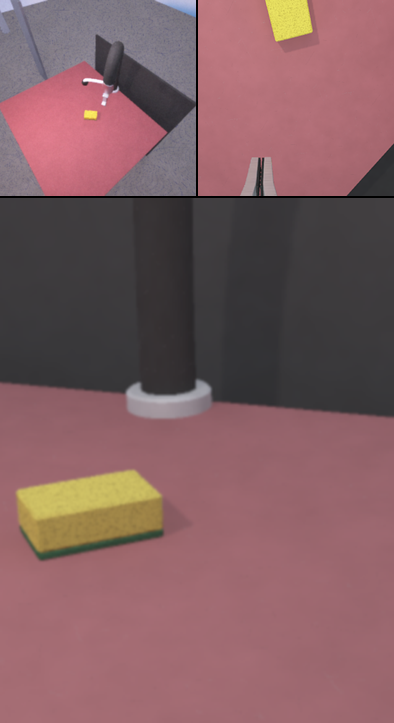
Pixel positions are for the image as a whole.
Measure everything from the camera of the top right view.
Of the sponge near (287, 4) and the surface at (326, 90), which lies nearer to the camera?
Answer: The sponge near (287, 4)
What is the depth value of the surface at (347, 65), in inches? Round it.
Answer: About 17 in
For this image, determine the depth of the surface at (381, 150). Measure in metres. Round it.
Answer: About 0.53 m
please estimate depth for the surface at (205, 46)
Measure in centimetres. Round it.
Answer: About 39 cm
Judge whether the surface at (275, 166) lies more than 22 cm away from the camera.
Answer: Yes
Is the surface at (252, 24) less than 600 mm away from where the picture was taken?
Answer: Yes
